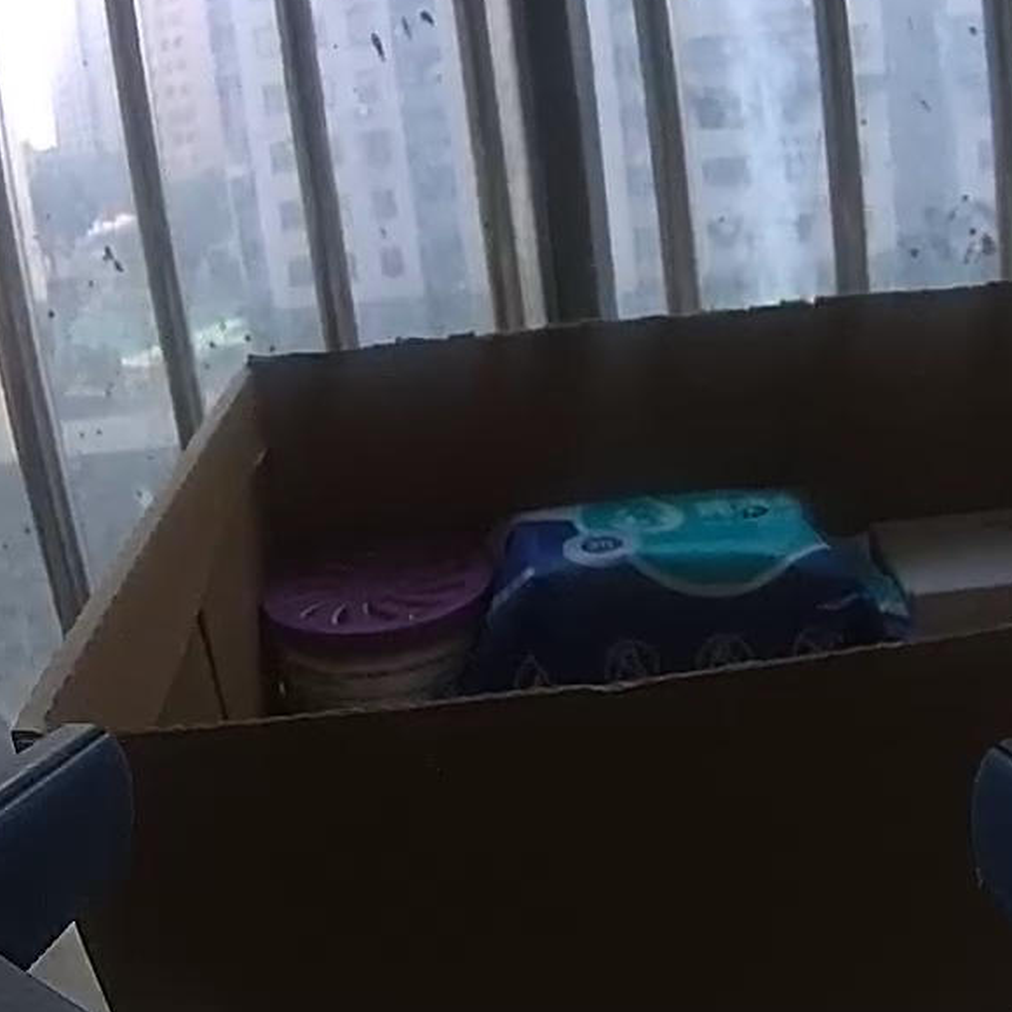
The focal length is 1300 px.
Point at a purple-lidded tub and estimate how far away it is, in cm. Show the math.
Pixel: (370, 631)
Edges: (270, 636), (478, 620)
Size in the image = √((478 - 270)² + (636 - 620)²) = 209 px
True size ≈ 6.3 cm
Depth = focal length × true size / size in the image = 1300 × 6.3 / 209 = 39.2 cm
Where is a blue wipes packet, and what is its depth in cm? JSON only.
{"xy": [659, 584], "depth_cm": 37.1}
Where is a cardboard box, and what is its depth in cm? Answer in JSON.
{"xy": [688, 883], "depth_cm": 20.7}
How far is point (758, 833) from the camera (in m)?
0.205
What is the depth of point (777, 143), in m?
0.950
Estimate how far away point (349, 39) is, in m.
0.925
